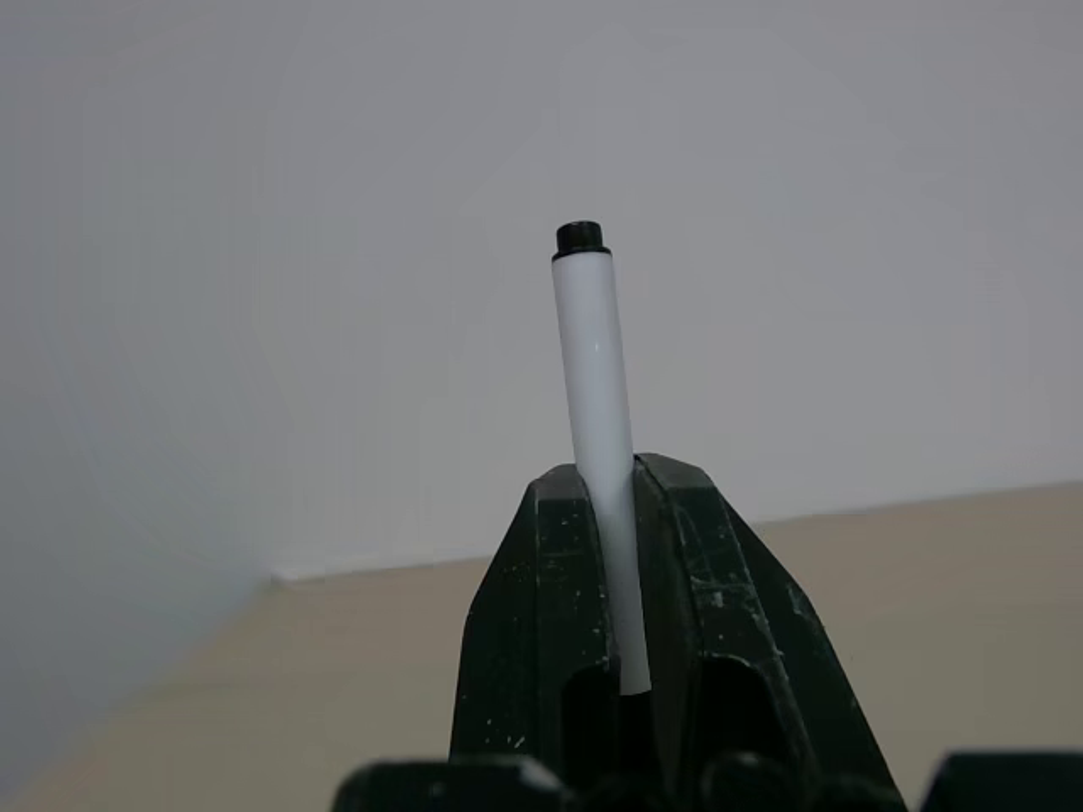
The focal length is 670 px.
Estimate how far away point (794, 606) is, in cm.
6.4
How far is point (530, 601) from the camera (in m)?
0.065
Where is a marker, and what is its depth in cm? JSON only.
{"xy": [584, 279], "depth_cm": 9.1}
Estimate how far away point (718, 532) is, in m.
0.071
